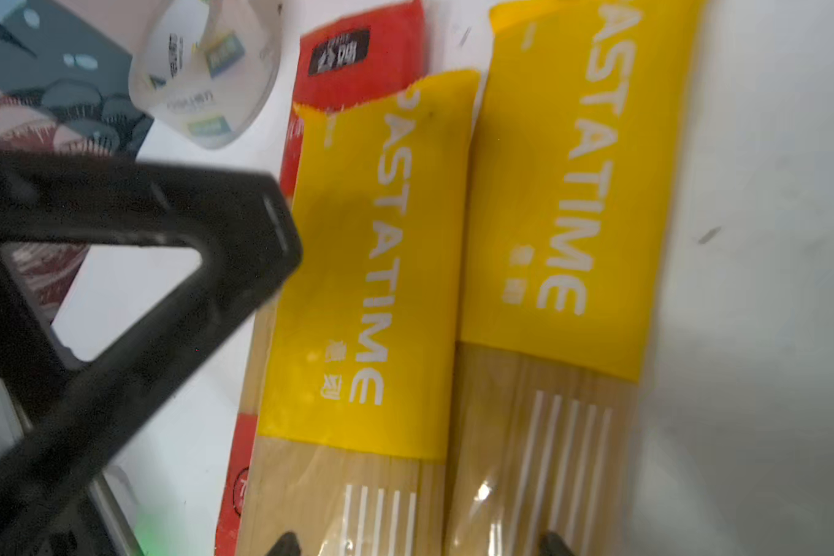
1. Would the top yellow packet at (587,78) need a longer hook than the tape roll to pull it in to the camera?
no
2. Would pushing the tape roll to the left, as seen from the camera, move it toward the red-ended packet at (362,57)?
no
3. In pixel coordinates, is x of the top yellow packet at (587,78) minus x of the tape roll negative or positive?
positive
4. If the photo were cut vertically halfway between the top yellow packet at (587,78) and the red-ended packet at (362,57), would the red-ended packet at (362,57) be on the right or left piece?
left
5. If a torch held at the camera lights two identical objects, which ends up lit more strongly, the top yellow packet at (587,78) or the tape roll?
the top yellow packet
